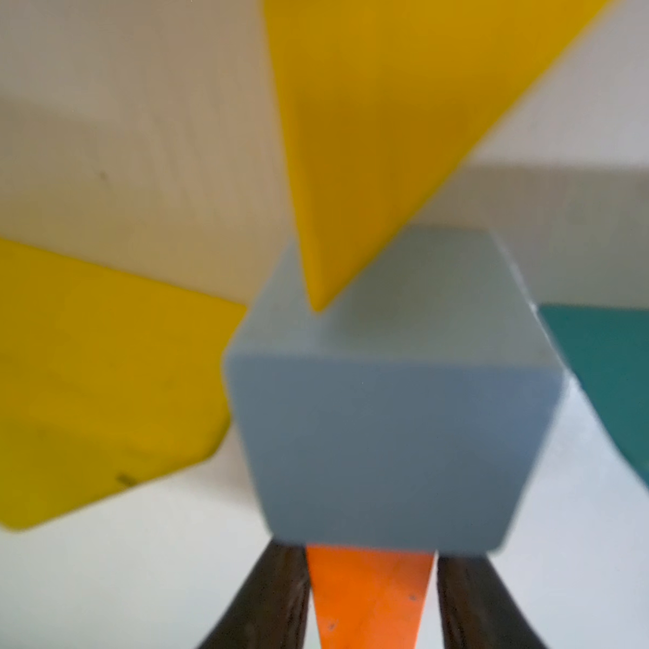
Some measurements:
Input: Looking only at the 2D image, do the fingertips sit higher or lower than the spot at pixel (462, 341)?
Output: lower
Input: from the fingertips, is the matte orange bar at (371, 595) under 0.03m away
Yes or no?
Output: yes
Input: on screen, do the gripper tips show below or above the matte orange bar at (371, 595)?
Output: above
